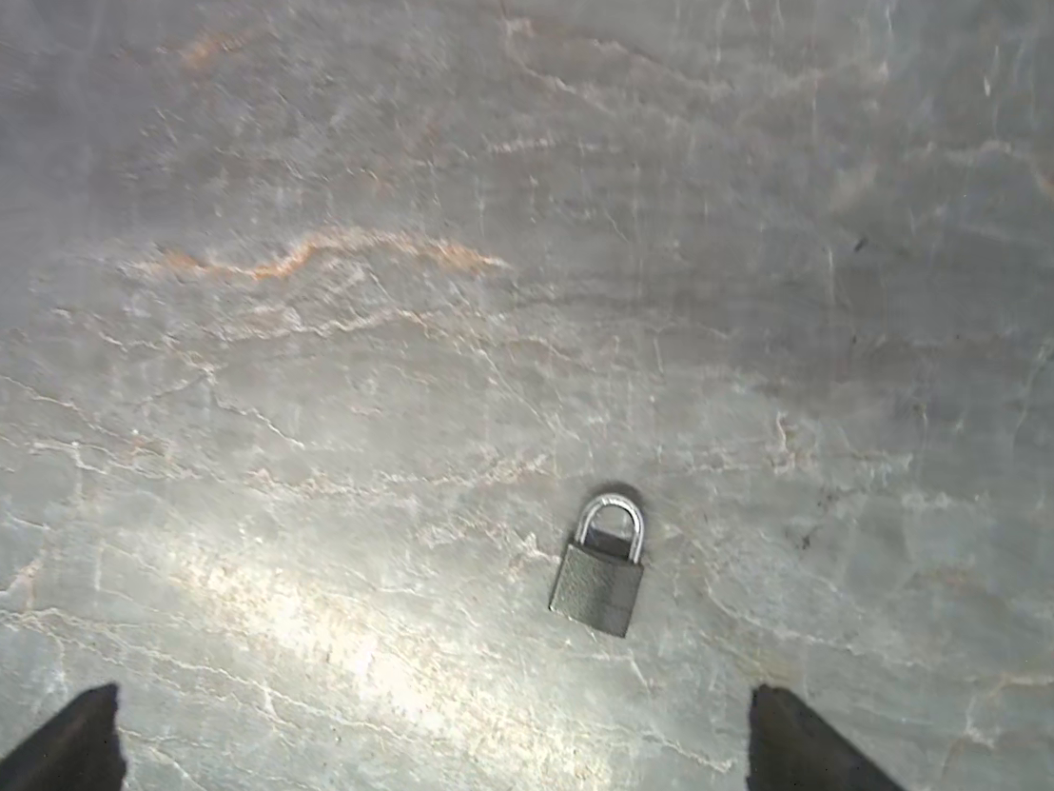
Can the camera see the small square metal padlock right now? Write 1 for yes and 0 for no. 1
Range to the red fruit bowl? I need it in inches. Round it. red fruit bowl not found
